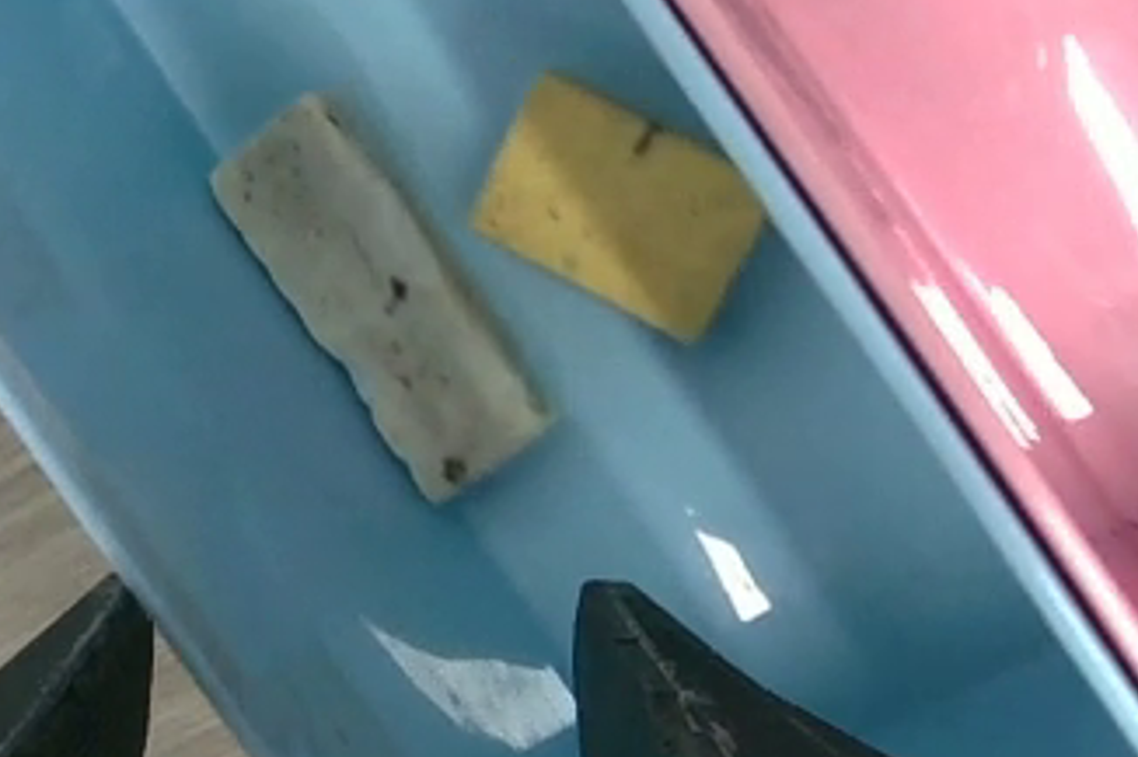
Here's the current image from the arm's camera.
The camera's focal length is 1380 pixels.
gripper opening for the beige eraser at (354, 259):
2.1 cm.
